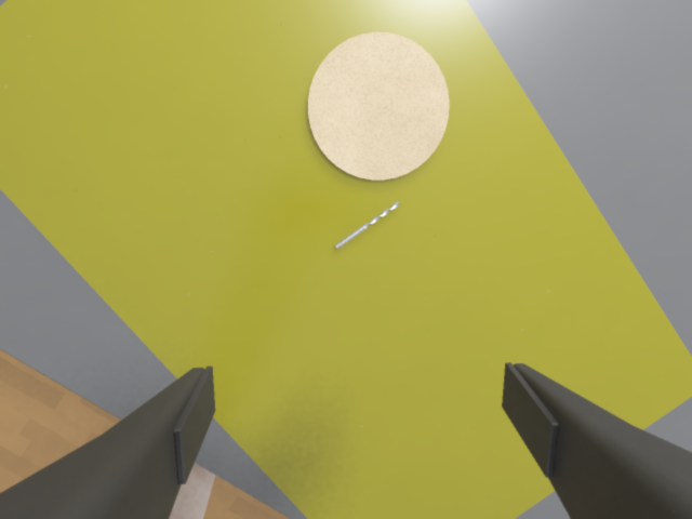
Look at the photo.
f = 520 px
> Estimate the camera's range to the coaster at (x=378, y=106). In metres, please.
0.371
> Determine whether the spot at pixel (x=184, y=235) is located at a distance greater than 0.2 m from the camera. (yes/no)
yes
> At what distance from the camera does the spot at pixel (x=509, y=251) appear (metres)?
0.405
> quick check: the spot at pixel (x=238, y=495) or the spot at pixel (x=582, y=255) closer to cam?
spot at pixel (x=582, y=255)
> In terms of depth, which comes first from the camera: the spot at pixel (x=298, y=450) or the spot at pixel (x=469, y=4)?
spot at pixel (x=469, y=4)
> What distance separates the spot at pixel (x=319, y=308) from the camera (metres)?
0.404
